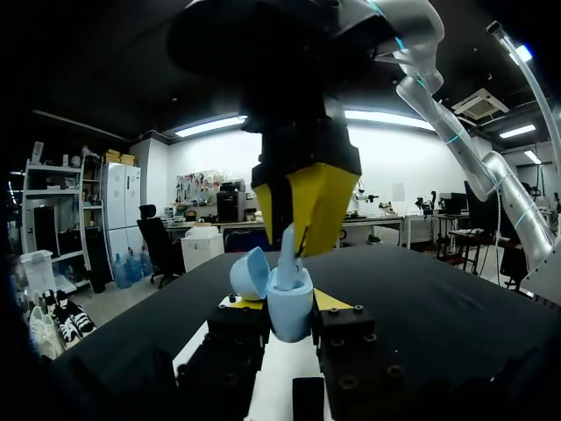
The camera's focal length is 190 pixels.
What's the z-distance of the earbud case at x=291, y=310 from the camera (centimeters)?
approx. 7.9cm
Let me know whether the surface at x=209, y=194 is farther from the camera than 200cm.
yes
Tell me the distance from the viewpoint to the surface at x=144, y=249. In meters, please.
approx. 2.303m
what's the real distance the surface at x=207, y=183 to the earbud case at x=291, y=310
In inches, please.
approx. 139.5in
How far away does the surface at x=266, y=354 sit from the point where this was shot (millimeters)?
approx. 155mm
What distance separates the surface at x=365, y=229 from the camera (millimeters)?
approx. 3061mm
